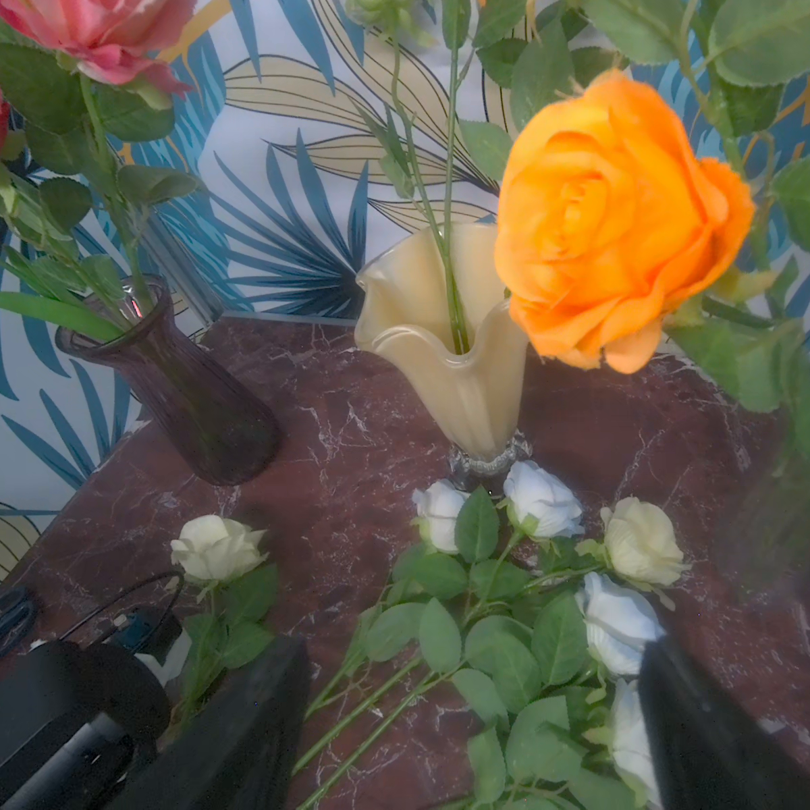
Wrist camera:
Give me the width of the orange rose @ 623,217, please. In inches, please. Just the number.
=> 2.3
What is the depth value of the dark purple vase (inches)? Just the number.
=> 19.5
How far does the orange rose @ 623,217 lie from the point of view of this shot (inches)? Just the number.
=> 4.1
